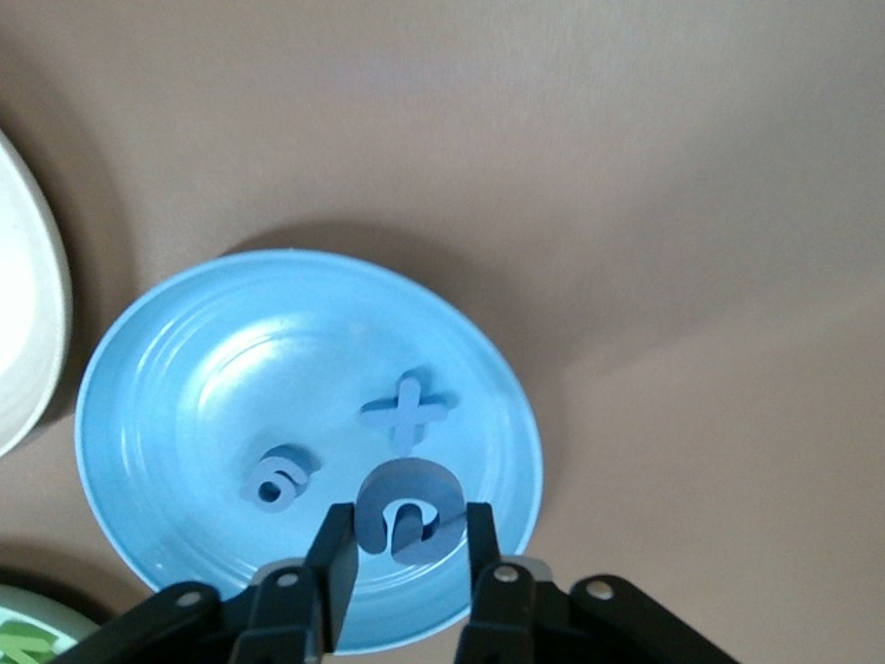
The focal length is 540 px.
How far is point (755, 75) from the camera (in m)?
0.192
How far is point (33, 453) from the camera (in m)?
0.256
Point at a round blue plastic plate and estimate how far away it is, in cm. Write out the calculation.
Pixel: (259, 352)
Opposite edges: (77, 449), (517, 382)
Apparent span = √((517 − 77)² + (449 − 382)²) = 445 px
Physical span ≈ 18.5 cm
Distance = focal length × physical span ÷ apparent span = 540 × 18.5 ÷ 445 = 22.4 cm
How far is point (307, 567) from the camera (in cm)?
12.1
